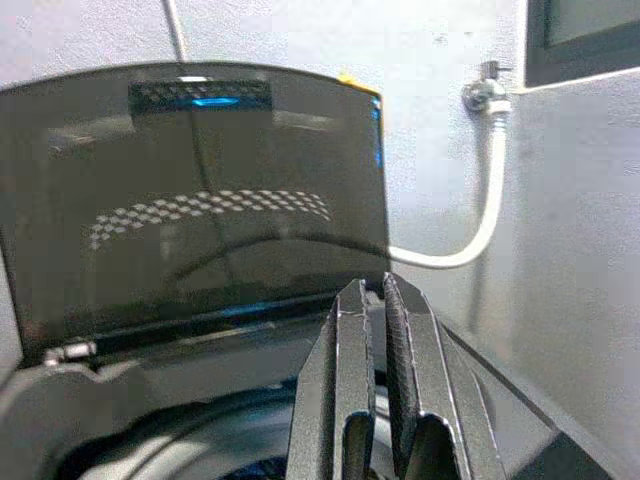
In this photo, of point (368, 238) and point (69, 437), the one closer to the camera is point (69, 437).
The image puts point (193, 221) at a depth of 452 mm.
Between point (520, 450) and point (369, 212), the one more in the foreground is point (520, 450).
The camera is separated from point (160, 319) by 459 mm.
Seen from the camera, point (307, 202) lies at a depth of 491 mm.
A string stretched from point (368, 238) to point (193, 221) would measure 216 mm.
